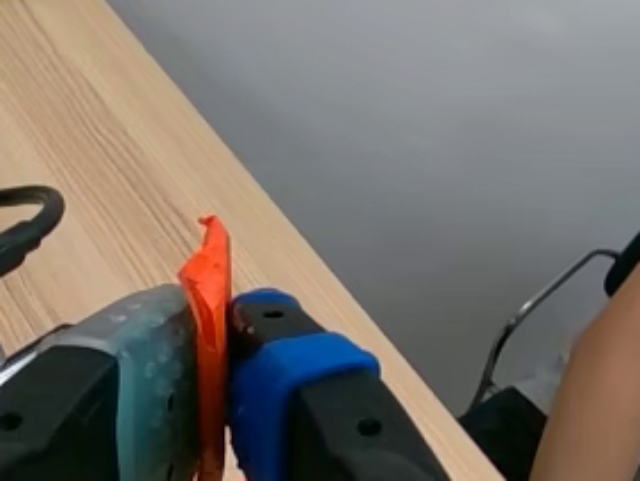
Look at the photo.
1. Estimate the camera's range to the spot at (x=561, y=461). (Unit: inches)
27.5 inches
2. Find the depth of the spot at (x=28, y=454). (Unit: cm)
8.0 centimetres
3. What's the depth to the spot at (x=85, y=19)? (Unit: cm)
75.9 centimetres
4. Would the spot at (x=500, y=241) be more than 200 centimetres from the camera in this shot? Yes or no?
no
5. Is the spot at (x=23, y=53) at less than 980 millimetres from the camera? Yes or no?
yes
